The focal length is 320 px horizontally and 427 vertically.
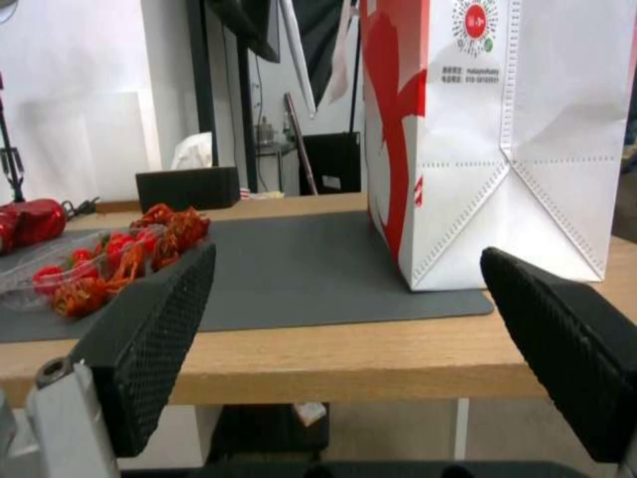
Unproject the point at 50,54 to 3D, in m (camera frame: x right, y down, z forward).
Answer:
(-0.711, -0.370, 0.843)

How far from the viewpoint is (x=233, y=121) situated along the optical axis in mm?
1325

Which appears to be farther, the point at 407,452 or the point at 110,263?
the point at 407,452

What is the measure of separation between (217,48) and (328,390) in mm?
1115

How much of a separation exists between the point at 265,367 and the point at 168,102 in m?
0.880

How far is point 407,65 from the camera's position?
12.04 inches

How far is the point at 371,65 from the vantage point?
39.4 centimetres

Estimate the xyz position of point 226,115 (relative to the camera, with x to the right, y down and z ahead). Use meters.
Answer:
(-0.350, -0.353, 1.210)

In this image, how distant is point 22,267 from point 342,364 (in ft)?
1.640

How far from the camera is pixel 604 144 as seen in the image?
29.7 cm

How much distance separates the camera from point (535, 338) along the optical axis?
9.2 cm

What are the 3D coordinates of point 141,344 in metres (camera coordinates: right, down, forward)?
(-0.040, 0.017, 0.072)

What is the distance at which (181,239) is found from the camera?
49.2cm

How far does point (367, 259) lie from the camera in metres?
0.420

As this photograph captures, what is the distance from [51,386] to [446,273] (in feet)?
1.043

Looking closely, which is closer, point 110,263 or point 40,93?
point 110,263

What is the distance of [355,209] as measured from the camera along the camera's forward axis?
687 mm

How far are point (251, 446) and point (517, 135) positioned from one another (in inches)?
44.96

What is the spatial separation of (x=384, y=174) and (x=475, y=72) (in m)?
0.130

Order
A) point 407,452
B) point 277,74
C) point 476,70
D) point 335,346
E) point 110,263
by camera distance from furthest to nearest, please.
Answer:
1. point 277,74
2. point 407,452
3. point 110,263
4. point 476,70
5. point 335,346

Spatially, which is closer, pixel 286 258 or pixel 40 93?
pixel 286 258

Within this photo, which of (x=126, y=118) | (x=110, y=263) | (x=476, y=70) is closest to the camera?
(x=476, y=70)

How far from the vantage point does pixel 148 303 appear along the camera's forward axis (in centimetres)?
8.1
